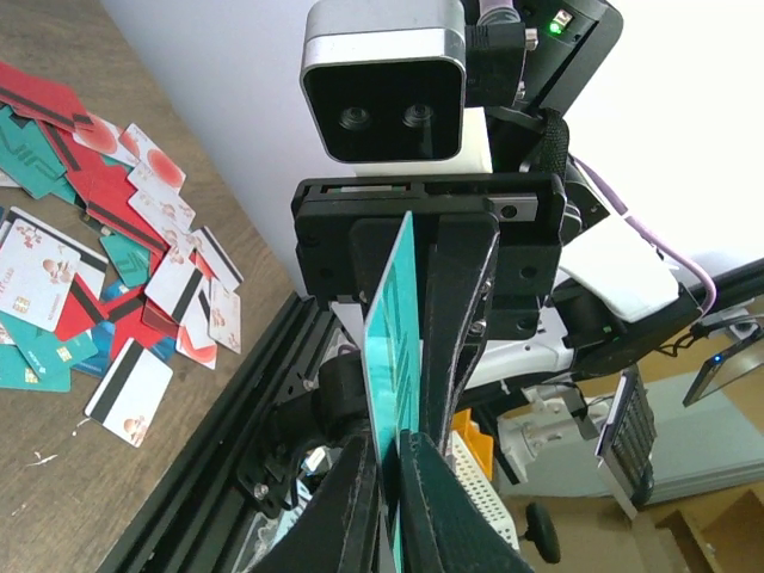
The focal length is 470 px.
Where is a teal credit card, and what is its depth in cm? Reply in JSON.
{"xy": [390, 328], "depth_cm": 8.8}
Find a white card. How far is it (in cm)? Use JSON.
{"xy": [38, 265], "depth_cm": 37.0}
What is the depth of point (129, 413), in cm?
38.8
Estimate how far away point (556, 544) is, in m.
2.608
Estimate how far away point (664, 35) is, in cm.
62.6
